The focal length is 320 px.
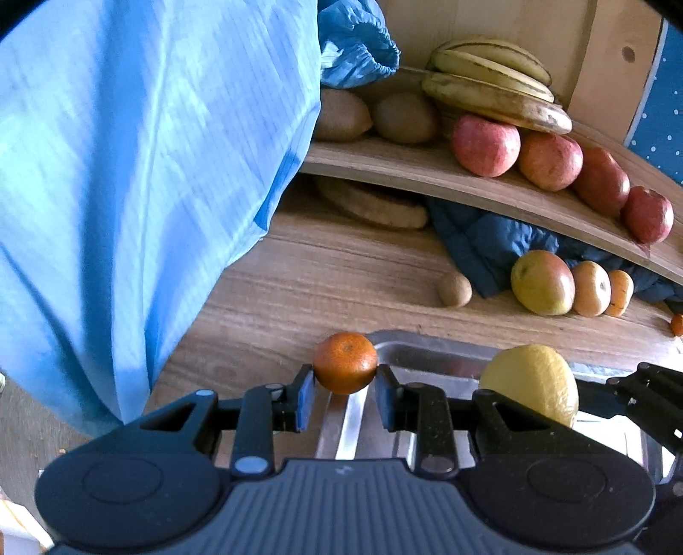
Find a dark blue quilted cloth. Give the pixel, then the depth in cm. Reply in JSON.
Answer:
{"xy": [483, 243], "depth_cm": 24.8}

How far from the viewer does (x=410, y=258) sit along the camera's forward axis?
0.268m

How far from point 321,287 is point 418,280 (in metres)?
0.079

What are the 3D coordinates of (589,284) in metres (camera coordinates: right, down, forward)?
(0.214, -0.009, 0.218)

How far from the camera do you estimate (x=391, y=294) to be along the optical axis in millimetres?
242

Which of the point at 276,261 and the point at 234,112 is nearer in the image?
the point at 234,112

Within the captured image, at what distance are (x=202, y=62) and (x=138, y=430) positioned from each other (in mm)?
203

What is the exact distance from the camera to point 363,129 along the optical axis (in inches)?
9.72

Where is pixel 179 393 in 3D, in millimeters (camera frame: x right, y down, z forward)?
(-107, 64, 179)

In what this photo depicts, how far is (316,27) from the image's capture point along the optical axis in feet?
0.594

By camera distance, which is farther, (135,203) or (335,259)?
(335,259)

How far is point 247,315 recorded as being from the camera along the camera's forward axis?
0.221 meters

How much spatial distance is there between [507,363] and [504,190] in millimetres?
170

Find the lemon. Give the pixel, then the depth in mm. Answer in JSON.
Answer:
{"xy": [532, 382], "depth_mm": 118}

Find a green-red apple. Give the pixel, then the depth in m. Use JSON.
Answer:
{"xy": [542, 282], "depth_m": 0.213}

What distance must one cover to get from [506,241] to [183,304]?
0.824ft

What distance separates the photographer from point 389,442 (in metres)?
0.173

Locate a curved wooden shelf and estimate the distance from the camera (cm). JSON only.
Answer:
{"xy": [427, 171], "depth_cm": 24.0}

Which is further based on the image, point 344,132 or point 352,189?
point 352,189

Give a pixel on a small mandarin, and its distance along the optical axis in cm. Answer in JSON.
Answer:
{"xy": [346, 363], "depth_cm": 14.3}

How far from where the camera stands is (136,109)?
9.7 centimetres

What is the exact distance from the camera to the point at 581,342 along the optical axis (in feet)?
0.736

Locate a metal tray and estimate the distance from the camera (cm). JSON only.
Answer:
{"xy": [431, 354], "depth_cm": 19.8}
